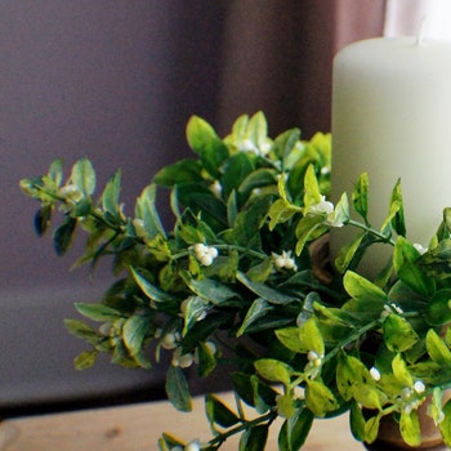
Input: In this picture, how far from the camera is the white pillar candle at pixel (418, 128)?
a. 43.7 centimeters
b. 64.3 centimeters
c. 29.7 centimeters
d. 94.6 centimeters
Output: b
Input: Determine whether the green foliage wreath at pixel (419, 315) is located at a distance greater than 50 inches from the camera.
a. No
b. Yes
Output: a
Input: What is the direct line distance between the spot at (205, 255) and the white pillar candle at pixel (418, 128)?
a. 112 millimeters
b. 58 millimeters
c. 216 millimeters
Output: a
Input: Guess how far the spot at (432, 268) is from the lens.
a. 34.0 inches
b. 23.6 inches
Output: b
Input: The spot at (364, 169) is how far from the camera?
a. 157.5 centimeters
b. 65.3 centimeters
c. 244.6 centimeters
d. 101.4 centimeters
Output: b
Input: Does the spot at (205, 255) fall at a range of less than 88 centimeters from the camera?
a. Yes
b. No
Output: a
